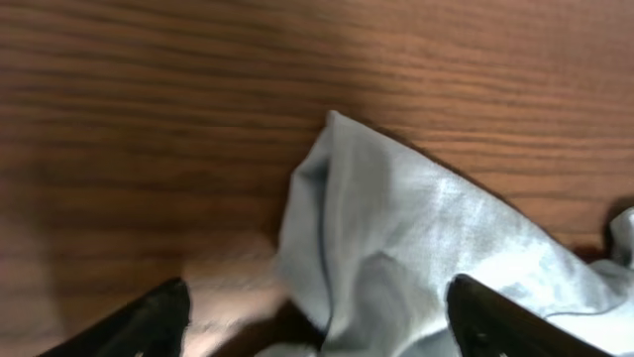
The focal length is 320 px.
<question>Can you tell how far the spot at (226,20) is from the camera? Tell me briefly.</question>
<answer>It's about 107 mm away.</answer>
<question>Which one is less deep in the scene, the spot at (502,56) or the spot at (602,75)? Tell me briefly.</question>
<answer>The spot at (502,56) is in front.</answer>
<question>Please tell me the depth of the spot at (52,24) as seen from the camera. Tell me briefly.</question>
<answer>Maybe 90 mm.</answer>
<question>How far off is the spot at (262,296) from whoever took this picture? Tell me briefly.</question>
<answer>Maybe 115 mm.</answer>
<question>Is the distance from the camera to the spot at (212,107) greater than the distance to the spot at (463,237)? Reply YES or NO.</question>
<answer>NO.</answer>
<question>How far is the spot at (602,75) to the spot at (52,24)? Tell me briefly.</question>
<answer>Best guess: 257 mm.</answer>
<question>I'm wondering how far the spot at (262,296) is from the spot at (463,237). Tell me briefly.</question>
<answer>The distance is about 85 mm.</answer>
<question>What's the as-the-crow-flies distance from the spot at (212,107) to the spot at (502,56)? Tell me briefly.</question>
<answer>Roughly 137 mm.</answer>
